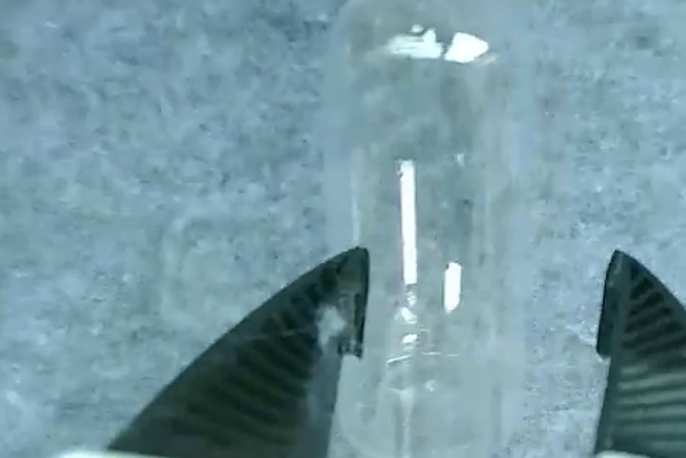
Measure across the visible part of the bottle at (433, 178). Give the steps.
Actual span ~ 4.5 cm
Edge pixels: (327, 180), (518, 177)
Span in pixels = sqrt((518 - 327)**2 + (180 - 177)**2) = 191 px
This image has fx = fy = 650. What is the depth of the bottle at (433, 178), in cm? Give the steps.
Depth = focal length * actual span / span in pixels = 650 * 4.5 / 191 = 15.3 cm
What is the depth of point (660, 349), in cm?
9.4
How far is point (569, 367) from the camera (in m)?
0.171
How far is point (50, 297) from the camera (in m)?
0.155
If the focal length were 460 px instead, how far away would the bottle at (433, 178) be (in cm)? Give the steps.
Depth = focal length * actual span / span in pixels = 460 * 4.5 / 191 = 10.8 cm
